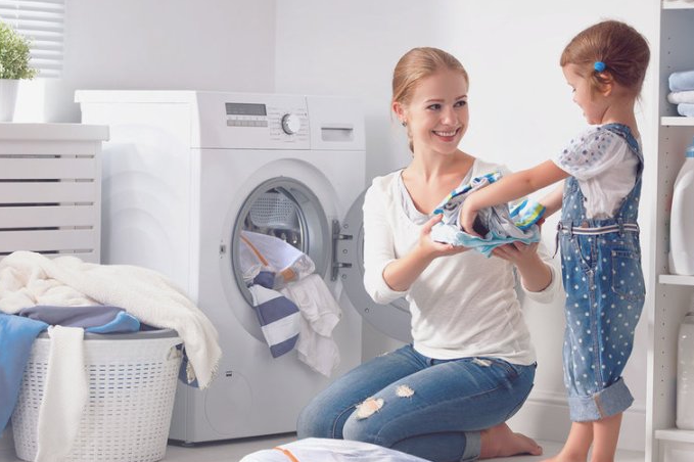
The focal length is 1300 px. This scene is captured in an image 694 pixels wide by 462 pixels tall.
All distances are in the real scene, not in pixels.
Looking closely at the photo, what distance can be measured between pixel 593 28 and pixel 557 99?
2.40 feet

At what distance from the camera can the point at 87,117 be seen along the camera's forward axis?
12.5 ft

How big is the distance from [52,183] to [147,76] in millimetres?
699

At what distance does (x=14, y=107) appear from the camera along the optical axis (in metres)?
3.66

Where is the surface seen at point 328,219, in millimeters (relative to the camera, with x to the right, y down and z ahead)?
(-53, -34, 3745)

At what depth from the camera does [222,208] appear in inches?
137

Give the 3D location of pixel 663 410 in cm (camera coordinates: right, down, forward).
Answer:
(77, 43, 315)

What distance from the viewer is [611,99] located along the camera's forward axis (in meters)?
2.88

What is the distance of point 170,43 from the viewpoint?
4205 millimetres

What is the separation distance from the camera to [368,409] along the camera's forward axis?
10.1 ft

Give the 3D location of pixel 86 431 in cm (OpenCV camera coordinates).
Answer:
(-63, 49, 315)

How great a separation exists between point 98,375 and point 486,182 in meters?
1.05

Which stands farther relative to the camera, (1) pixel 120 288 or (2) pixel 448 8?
(2) pixel 448 8

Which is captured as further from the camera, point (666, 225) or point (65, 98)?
point (65, 98)

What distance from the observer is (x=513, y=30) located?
12.2ft

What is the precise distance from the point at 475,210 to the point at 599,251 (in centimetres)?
31

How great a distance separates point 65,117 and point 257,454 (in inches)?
67.8

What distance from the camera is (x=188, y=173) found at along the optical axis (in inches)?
137

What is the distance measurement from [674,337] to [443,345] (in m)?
0.57

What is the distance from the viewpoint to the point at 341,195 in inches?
149

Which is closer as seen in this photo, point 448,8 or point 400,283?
point 400,283
